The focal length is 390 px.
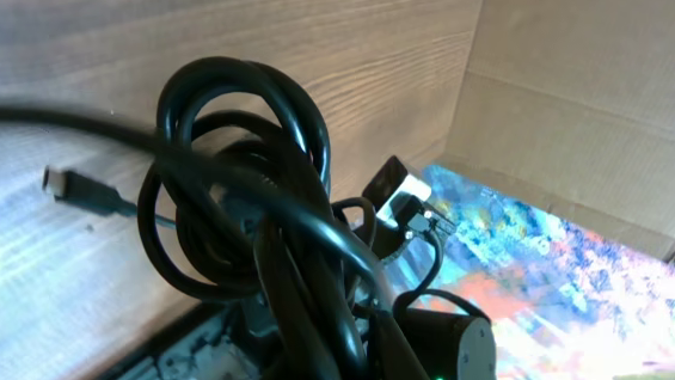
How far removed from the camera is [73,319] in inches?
12.19

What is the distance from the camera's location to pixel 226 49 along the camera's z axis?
0.309m

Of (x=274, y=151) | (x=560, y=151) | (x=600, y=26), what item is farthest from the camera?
(x=560, y=151)

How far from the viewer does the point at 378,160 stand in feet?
1.962

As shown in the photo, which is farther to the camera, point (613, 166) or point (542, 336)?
point (542, 336)

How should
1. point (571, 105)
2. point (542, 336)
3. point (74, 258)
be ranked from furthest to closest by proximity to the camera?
point (542, 336)
point (571, 105)
point (74, 258)

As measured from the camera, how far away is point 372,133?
1.795 feet

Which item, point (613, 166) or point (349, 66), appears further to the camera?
point (613, 166)

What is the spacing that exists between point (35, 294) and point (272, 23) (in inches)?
10.62

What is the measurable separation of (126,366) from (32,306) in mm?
118

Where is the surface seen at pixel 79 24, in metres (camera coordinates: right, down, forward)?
(-0.148, -0.095, 0.228)

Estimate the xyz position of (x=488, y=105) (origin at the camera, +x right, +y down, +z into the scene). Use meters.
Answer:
(0.287, -0.160, 0.725)

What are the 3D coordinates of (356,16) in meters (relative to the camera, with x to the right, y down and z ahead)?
(0.021, -0.185, 0.412)

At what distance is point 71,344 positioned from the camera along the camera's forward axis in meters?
0.317

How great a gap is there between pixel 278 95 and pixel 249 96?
26.4cm

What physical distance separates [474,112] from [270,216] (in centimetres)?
73.5

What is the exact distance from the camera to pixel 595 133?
2.082 feet

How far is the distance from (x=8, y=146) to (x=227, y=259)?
0.636 ft

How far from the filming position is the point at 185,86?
0.103 metres

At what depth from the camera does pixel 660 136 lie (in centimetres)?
58.3

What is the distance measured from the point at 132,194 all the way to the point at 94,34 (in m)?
0.117

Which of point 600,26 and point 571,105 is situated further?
point 571,105

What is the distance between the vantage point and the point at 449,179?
0.865m
